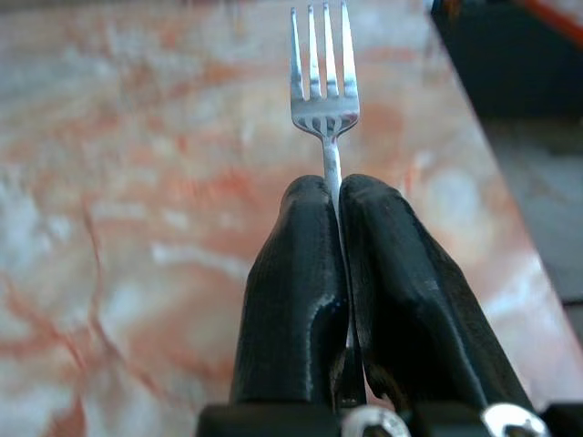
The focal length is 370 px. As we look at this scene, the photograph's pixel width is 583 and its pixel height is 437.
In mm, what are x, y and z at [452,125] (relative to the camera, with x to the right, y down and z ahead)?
(120, -66, 270)

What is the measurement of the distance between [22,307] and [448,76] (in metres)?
0.368

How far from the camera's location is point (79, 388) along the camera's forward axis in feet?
0.468

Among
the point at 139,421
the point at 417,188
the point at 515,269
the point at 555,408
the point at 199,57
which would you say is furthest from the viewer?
the point at 199,57

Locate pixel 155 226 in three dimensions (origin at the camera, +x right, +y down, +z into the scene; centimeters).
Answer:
(-7.8, 0.7, 21.3)

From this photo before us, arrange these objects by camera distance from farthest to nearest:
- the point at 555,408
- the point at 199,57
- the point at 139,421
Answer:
the point at 199,57 > the point at 139,421 > the point at 555,408

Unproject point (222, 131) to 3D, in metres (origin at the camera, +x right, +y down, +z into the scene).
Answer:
(-0.055, -0.068, 0.301)

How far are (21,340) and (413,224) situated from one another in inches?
6.98

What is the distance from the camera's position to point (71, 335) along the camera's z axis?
161 millimetres

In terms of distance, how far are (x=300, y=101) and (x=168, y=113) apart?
0.836ft

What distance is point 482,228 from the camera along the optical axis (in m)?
0.183

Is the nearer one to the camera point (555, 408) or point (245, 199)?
point (555, 408)

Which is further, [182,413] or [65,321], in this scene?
[65,321]

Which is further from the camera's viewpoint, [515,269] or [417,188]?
[417,188]

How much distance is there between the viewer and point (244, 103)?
33.9 centimetres

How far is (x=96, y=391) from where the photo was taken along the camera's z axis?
0.141 m

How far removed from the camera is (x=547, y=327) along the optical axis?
0.467 ft

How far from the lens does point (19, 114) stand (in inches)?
14.95

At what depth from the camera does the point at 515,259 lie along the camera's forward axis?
167 millimetres

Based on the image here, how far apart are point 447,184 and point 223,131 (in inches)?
7.01

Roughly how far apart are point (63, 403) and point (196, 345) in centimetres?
5.3

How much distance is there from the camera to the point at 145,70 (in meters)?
0.430

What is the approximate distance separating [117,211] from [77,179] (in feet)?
0.209
